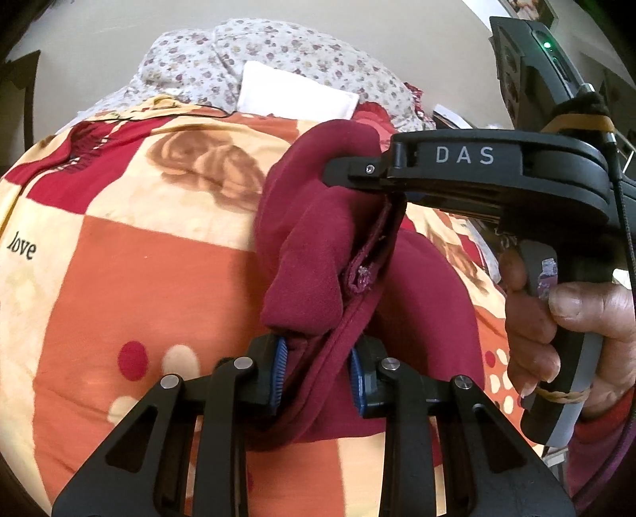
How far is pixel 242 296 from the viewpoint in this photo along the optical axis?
0.672 ft

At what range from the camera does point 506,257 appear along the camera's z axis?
89mm

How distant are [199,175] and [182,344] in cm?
20.3

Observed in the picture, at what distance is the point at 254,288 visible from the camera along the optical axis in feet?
0.696

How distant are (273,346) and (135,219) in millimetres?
194

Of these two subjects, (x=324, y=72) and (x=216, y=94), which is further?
(x=324, y=72)

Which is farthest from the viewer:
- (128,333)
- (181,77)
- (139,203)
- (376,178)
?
(181,77)

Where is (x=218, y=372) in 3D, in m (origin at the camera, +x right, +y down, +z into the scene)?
(-0.032, 0.037, 0.071)

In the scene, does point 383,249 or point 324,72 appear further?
point 324,72

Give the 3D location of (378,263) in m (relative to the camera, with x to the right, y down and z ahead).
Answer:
(0.028, 0.002, 0.105)

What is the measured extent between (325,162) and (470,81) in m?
1.701

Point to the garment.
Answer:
(318,254)

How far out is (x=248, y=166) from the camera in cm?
33.4

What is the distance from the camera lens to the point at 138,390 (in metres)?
0.126

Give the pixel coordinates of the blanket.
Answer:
(130,278)

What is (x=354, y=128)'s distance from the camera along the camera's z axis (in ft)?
0.400

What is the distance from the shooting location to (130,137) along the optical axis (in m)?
0.253

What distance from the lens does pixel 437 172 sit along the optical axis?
0.198 feet

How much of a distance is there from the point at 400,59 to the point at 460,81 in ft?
1.559
